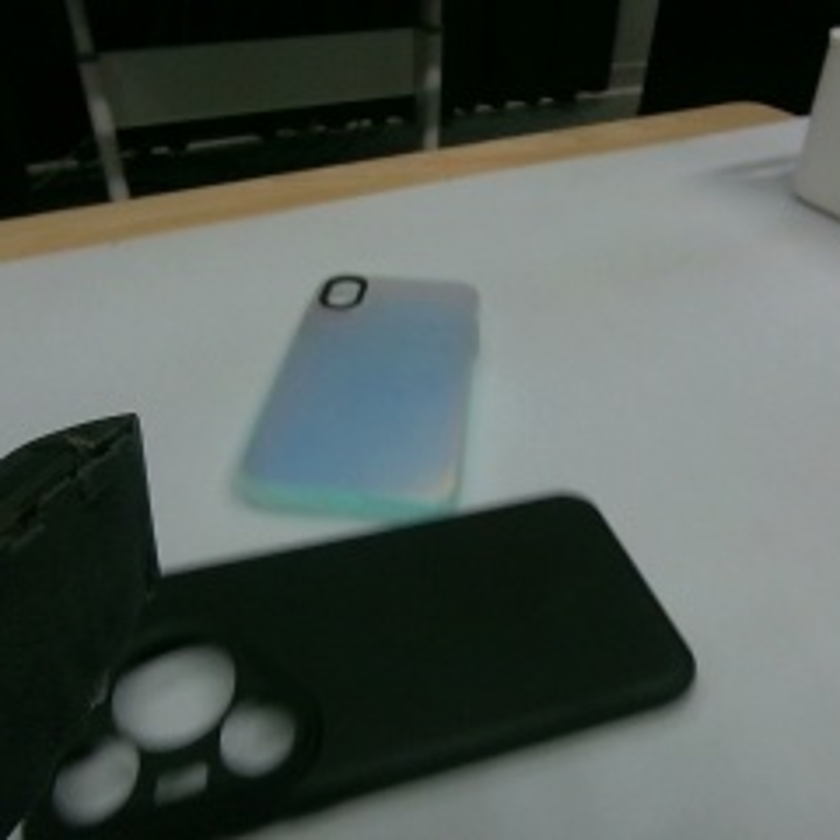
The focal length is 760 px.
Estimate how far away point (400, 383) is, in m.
0.306
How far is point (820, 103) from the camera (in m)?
0.442
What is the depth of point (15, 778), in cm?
6.4
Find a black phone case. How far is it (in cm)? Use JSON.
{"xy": [446, 638], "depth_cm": 20.2}
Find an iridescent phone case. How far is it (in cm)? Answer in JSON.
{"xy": [355, 453], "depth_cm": 27.3}
